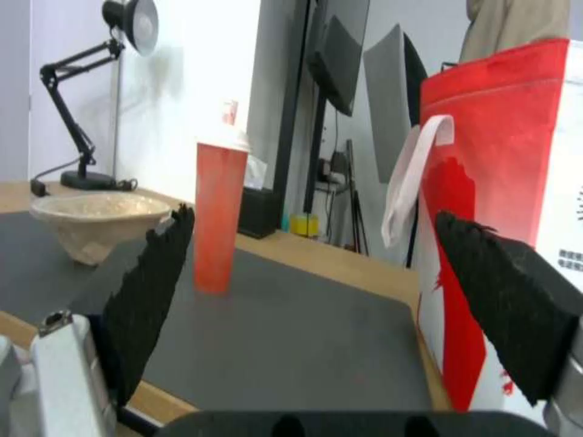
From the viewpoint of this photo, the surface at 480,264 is 4.0 in away.
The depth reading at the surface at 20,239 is 20.7 in.
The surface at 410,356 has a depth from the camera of 16.5 in.
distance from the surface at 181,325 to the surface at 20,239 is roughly 15.0 in
